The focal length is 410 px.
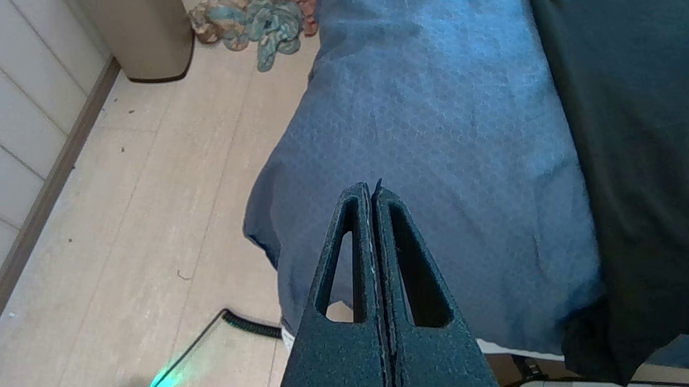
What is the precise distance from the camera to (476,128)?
315mm

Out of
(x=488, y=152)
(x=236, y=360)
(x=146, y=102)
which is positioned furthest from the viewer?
(x=146, y=102)

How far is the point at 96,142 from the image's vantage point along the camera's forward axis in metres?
1.026

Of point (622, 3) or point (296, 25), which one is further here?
point (296, 25)

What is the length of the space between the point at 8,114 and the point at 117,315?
0.458 m

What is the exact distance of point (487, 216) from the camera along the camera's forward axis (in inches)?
12.40

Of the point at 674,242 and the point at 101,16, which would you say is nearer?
the point at 674,242

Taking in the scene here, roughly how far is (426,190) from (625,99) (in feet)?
0.580

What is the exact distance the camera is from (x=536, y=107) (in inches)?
12.96

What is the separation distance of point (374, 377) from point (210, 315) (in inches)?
33.26

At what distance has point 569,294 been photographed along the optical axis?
1.226 feet

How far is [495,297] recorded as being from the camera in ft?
1.230

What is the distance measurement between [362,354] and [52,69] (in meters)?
1.079

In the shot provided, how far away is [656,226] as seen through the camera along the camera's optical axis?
1.029ft

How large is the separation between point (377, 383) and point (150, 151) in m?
1.078

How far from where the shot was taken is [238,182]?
3.172ft

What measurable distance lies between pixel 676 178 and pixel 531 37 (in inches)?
6.19

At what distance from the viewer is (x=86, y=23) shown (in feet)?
3.133

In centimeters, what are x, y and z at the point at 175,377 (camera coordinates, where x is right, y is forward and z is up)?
(-33.2, 78.0, -36.3)

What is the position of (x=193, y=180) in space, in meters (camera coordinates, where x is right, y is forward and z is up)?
(-0.362, 0.977, 0.031)

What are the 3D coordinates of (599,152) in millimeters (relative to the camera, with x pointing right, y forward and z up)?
(194, 317, 30)

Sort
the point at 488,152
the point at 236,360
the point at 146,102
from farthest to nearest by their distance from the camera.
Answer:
the point at 146,102 > the point at 236,360 > the point at 488,152

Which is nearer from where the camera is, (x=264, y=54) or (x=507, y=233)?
(x=507, y=233)
